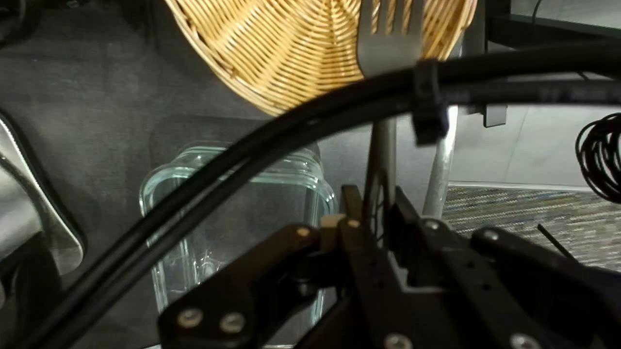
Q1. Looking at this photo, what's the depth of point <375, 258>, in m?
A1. 0.100 metres

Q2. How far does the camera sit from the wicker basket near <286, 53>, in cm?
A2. 22.7 centimetres

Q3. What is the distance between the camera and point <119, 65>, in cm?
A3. 24.7 centimetres

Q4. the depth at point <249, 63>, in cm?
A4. 20.6 centimetres

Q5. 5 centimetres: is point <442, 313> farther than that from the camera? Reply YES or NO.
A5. YES

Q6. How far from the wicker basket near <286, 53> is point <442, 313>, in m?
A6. 0.184 metres

